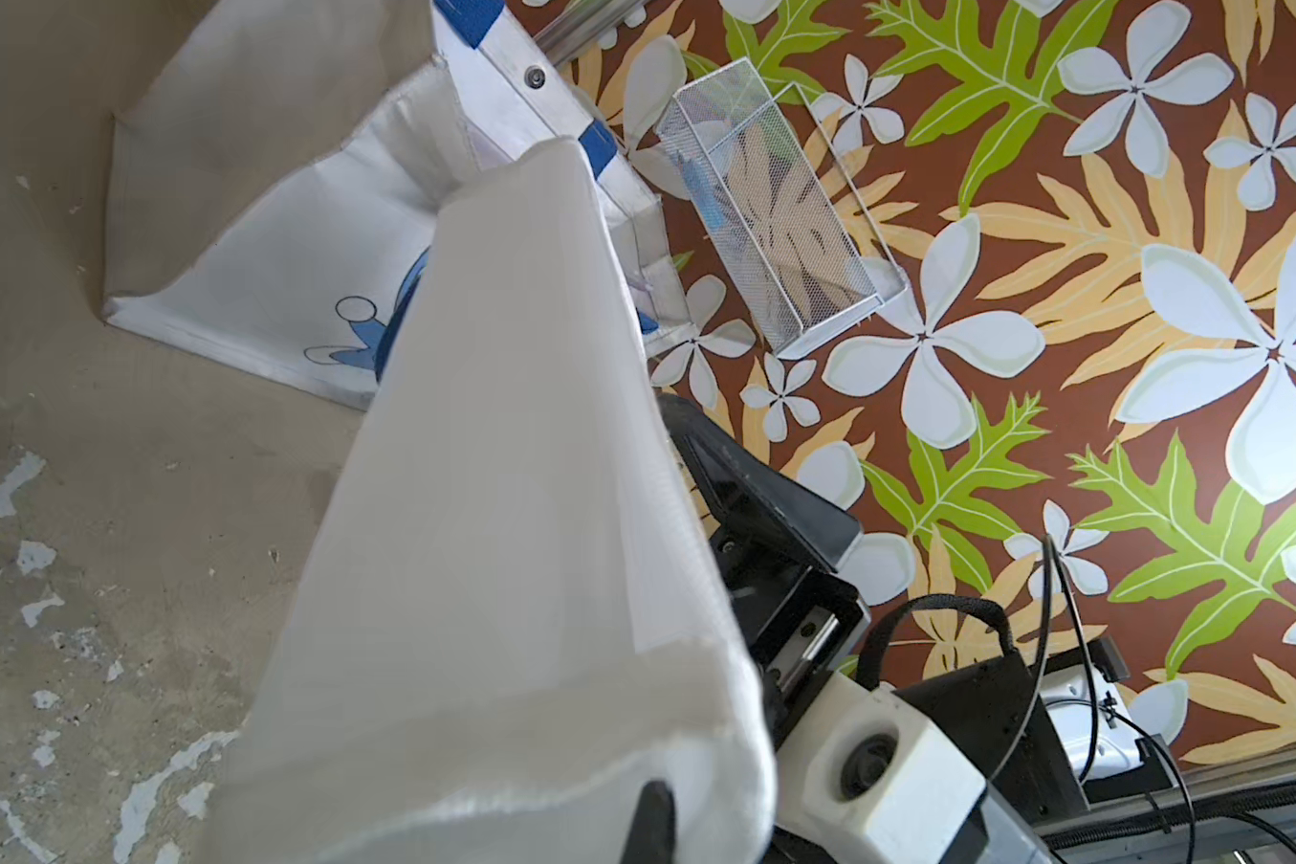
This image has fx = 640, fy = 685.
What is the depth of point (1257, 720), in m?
0.65
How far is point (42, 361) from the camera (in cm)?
31.8
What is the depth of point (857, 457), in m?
0.75
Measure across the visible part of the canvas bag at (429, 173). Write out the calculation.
Real size ≈ 29.5 cm
Opposite edges: (198, 353), (557, 74)
Apparent size = √((557 − 198)² + (353 − 74)²) = 455 px
